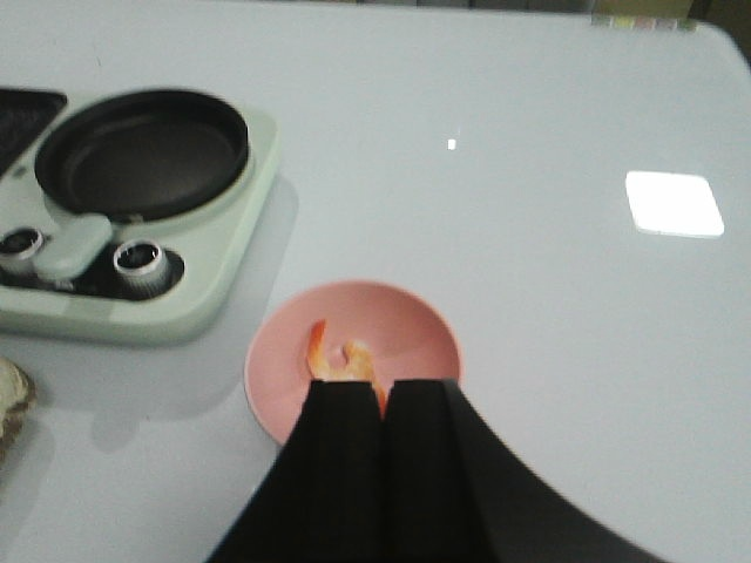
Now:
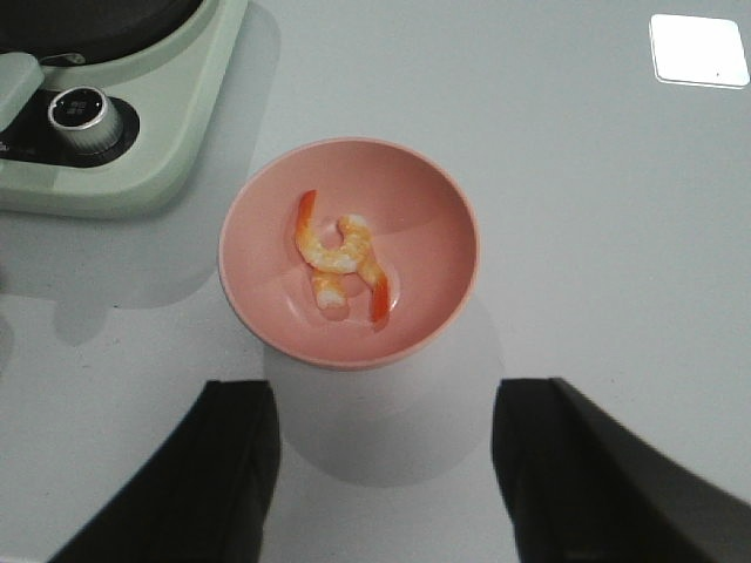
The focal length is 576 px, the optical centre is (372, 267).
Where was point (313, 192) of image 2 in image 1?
[323, 322]
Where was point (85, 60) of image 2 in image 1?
[143, 218]
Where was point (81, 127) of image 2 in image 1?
[139, 270]
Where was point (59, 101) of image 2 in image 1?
[124, 249]
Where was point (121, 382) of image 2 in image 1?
[148, 489]
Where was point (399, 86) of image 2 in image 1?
[395, 238]
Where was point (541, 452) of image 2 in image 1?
on the gripper
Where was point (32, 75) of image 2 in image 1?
[104, 231]
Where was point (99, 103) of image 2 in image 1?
[154, 253]
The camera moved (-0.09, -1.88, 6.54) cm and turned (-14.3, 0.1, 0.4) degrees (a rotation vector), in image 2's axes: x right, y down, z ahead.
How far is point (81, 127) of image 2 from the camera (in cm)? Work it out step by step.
In image 1: (139, 270)
Lens distortion: small
Without the rotation = (139, 270) rotated by (14.3, -0.1, -0.4) degrees = (130, 125)
Disparity in x = 130 - 81 = 49 px
Pixels from centre = 130 - 372 = -242 px
Depth = (focal length * move right - pixels from centre * move ahead) / disparity = (576 * (-0.09) - (-242) * 6.54) / 49 = (-51.84 - (-1582.68)) / 49 = 1530.84 / 49 = 31.2 cm
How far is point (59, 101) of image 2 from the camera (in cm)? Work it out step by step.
In image 1: (124, 249)
Lens distortion: small
Without the rotation = (124, 249) rotated by (14.3, -0.1, -0.4) degrees = (112, 103)
Disparity in x = 112 - 59 = 53 px
Pixels from centre = 112 - 372 = -260 px
Depth = (focal length * move right - pixels from centre * move ahead) / disparity = (576 * (-0.09) - (-260) * 6.54) / 53 = (-51.84 - (-1700.4)) / 53 = 1648.56 / 53 = 31.1 cm
